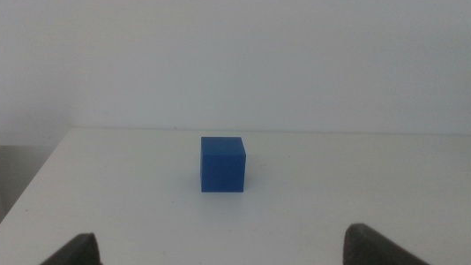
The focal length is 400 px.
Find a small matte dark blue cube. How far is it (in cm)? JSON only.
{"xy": [223, 154], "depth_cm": 46.5}
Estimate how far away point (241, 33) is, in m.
0.583
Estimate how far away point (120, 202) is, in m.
0.465
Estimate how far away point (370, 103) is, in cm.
63.5
